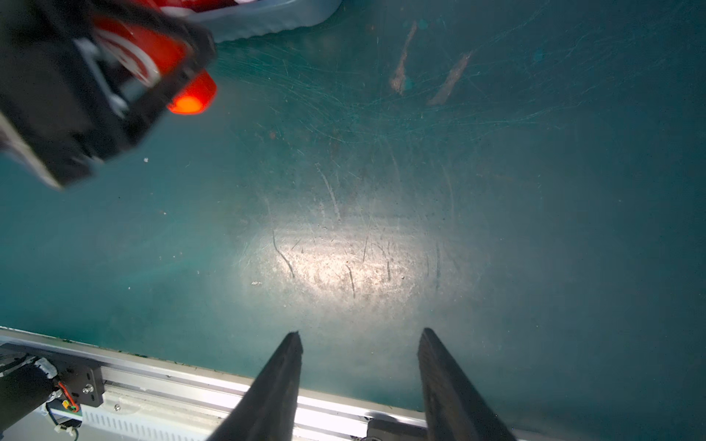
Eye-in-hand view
to get to the red flashlight at (191,97), which way does the gripper go and how far on each axis
(A) right by 4 in, down by 3 in, forward by 4 in (B) left by 4 in, down by 3 in, forward by 4 in (C) right by 4 in, up by 3 in, forward by 4 in (D) left by 4 in, up by 3 in, forward by 4 in
(D) left by 4 in, up by 3 in, forward by 4 in
to get to the tub at (267,18), which way does the gripper go and how far on each axis
(A) left by 3 in, up by 5 in, forward by 7 in (B) right by 3 in, down by 5 in, forward by 7 in (C) right by 3 in, up by 5 in, forward by 7 in (D) left by 3 in, down by 5 in, forward by 7 in
(A) left by 3 in, up by 5 in, forward by 7 in
